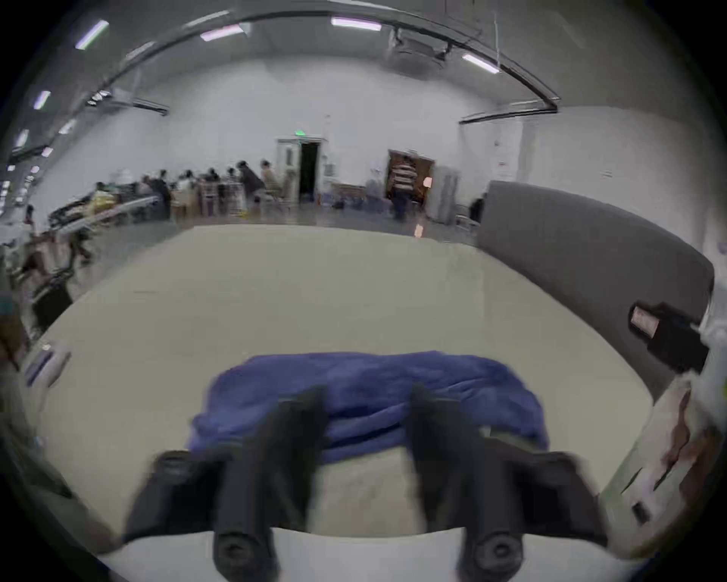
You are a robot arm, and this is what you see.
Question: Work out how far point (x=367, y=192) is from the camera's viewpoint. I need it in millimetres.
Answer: Close to 6074 millimetres.

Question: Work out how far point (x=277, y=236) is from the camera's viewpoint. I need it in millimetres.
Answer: Close to 1063 millimetres.

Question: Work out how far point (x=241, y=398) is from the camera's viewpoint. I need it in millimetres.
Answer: Close to 243 millimetres.

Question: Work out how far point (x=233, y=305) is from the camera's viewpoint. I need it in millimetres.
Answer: Close to 453 millimetres.

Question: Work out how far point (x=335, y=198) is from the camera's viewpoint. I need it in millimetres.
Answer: Close to 6082 millimetres.

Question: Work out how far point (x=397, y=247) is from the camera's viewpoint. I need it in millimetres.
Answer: Close to 1084 millimetres.

